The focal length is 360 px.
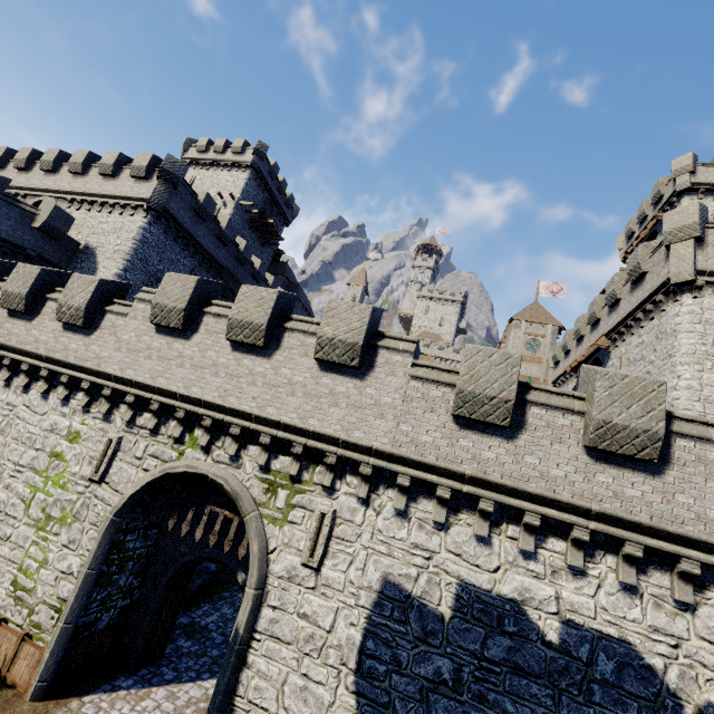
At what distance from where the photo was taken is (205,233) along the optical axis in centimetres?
2820

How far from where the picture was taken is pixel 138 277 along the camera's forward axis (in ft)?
78.3

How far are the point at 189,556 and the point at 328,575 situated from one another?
598cm

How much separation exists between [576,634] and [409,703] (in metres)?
3.87

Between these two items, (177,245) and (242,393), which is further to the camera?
(177,245)

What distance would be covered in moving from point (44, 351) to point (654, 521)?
18.6 m

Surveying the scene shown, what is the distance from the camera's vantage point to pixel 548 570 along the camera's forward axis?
26.4 ft

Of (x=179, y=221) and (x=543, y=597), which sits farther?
(x=179, y=221)

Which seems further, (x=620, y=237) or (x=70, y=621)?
(x=620, y=237)

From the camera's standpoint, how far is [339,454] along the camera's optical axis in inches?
371

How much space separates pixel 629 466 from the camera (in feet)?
26.1

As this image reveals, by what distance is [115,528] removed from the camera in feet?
34.1

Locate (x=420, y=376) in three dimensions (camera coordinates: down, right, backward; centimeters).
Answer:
(52, 168, -953)

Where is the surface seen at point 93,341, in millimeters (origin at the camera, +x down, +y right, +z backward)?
(-524, -9181, -12422)

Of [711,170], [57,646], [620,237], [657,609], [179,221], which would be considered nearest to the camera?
[657,609]

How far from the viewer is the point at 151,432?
11.3 metres

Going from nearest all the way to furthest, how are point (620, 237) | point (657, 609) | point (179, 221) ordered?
point (657, 609), point (179, 221), point (620, 237)

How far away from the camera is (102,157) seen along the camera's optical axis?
83.7 feet

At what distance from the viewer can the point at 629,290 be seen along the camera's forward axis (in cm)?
2144

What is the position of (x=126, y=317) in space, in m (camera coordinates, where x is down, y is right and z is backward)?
(-1.38, -8.03, -12.44)

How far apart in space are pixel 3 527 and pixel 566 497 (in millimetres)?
16348

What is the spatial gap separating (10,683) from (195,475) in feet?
22.9

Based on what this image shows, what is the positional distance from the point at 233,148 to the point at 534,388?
1773 inches
